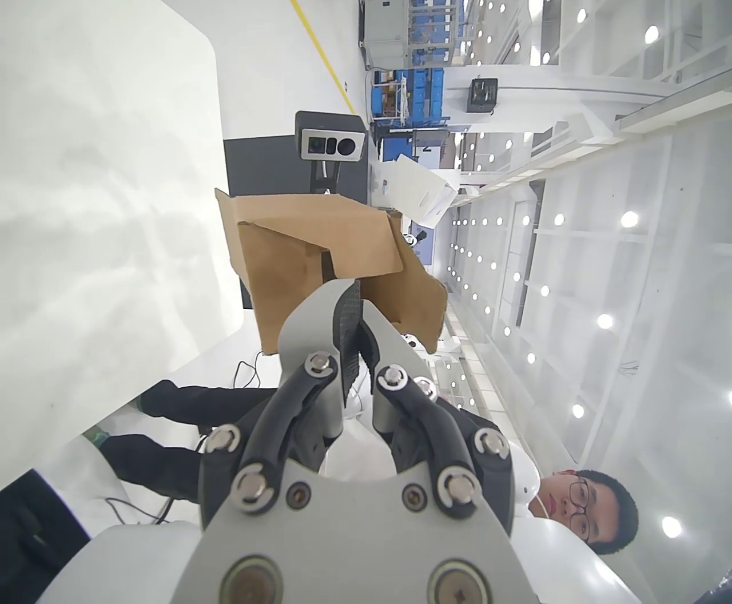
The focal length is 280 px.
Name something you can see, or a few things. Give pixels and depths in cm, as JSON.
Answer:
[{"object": "carton", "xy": [297, 251], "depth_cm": 13.6}]

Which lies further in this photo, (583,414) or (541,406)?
(541,406)

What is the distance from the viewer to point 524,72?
4251 mm

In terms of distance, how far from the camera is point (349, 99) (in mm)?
4051

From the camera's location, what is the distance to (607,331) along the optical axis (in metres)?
3.78

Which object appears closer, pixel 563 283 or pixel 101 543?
pixel 101 543

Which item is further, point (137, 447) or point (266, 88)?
point (266, 88)

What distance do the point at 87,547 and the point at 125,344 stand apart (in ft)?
0.84

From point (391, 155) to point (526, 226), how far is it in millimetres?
3386

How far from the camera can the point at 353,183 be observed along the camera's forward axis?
104.6 cm

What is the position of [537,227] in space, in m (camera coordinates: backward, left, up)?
(-5.559, -3.760, 1.619)

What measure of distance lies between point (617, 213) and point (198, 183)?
5344 mm

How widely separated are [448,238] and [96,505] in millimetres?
8026

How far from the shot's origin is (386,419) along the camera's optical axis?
0.09m

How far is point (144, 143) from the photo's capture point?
387 millimetres

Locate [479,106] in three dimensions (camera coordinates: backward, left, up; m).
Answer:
(-4.673, -2.172, 3.547)

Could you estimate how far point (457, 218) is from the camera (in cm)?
746.4

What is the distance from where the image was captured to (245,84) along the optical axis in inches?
65.15
